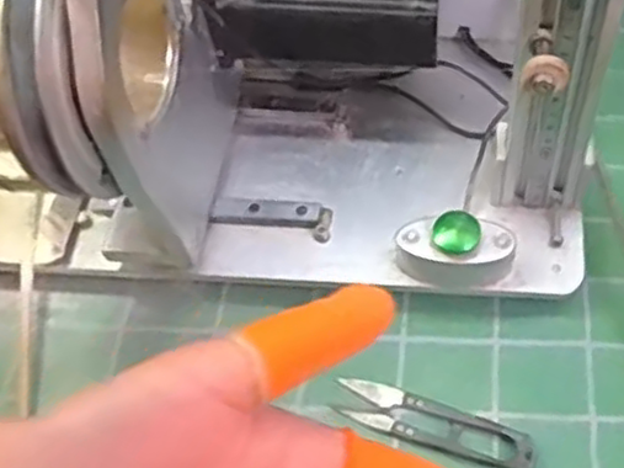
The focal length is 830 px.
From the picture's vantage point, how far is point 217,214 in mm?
447

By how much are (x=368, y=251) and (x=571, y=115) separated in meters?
0.13

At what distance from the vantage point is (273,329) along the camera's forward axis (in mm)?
227

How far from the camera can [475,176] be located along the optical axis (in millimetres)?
436

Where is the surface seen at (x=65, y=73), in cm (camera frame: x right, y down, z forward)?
(-8.3, -5.6, 30.5)

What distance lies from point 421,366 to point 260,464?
0.20 m

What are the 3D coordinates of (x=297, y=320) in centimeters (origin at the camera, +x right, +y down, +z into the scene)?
(-0.3, 2.3, 22.9)

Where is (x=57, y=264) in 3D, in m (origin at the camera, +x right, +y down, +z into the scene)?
(-0.124, 0.014, 0.447)

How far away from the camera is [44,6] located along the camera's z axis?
29.2cm

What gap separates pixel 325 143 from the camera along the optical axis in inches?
18.61

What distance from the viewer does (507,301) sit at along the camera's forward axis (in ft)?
1.41

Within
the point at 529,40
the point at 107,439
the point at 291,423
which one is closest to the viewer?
the point at 107,439

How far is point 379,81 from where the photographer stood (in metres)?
0.49

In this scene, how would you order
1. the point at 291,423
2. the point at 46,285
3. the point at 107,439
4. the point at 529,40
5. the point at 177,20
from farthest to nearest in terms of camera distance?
the point at 46,285 > the point at 177,20 > the point at 529,40 > the point at 291,423 > the point at 107,439

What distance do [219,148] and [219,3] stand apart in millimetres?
82

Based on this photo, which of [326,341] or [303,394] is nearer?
[326,341]

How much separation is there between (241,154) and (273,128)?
0.02 meters

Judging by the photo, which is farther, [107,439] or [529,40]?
[529,40]

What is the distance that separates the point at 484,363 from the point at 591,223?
0.11 m

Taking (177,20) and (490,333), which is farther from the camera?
(490,333)

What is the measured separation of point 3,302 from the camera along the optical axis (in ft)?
1.58

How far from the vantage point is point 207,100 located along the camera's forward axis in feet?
1.41

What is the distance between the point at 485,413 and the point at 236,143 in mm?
200
